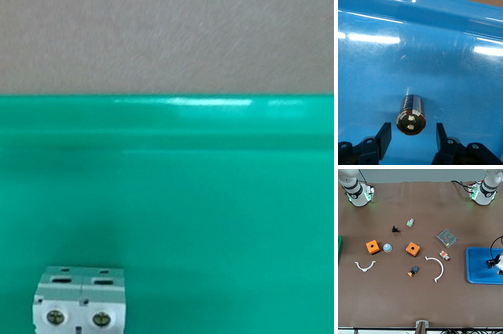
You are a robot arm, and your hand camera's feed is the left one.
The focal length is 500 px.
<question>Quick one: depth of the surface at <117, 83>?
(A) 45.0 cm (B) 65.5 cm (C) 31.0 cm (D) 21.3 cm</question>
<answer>D</answer>
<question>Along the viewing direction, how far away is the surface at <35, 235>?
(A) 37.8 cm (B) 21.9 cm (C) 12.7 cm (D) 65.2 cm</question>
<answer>B</answer>
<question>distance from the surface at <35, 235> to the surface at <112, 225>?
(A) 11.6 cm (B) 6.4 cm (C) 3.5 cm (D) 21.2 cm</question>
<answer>C</answer>
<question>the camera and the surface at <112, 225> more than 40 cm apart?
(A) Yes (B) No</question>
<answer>B</answer>
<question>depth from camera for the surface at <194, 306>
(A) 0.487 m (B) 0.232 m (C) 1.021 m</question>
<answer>B</answer>
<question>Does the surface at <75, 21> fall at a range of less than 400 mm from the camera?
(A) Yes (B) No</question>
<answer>A</answer>
